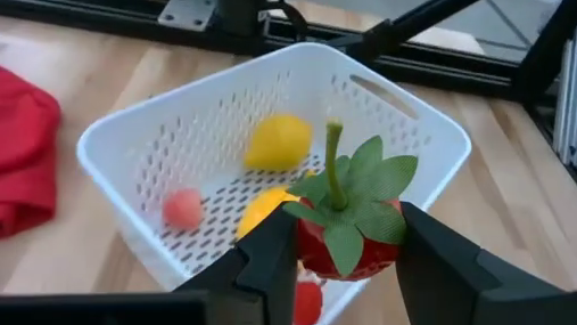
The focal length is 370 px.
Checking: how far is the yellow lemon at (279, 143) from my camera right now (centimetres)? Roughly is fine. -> 27
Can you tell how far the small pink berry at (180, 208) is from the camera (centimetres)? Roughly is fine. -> 24
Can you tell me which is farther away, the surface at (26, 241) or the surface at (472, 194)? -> surface at (472, 194)
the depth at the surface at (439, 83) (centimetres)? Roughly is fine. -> 44
